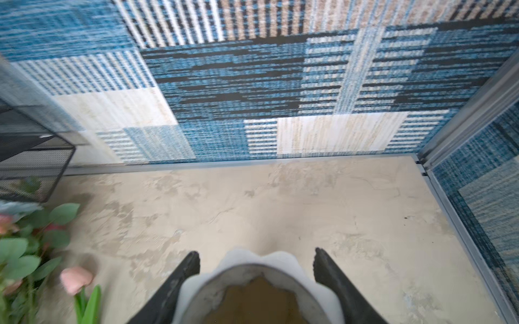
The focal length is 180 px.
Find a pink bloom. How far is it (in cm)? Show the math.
Location: (76, 278)
Edges: (67, 268), (82, 287)
Size in the image = sqrt((82 - 67)**2 + (287 - 268)**2) = 24 px
True size ~ 4.2 cm
Depth = focal length * true size / size in the image = 180 * 4.2 / 24 = 31.5 cm
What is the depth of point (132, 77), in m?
0.313
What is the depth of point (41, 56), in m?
0.287
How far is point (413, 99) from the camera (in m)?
0.326
